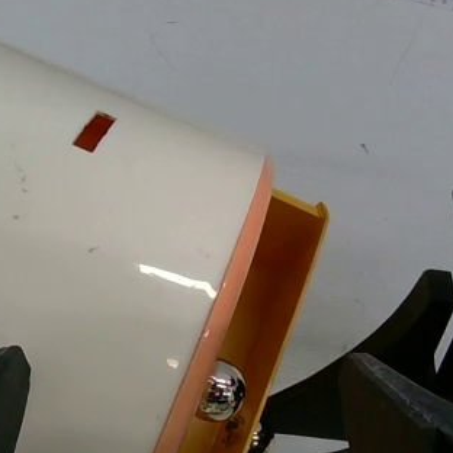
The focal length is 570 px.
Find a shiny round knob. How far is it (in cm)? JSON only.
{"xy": [224, 395], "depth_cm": 19.9}
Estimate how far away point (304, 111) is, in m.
0.488
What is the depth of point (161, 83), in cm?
46.7
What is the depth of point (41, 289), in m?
0.157
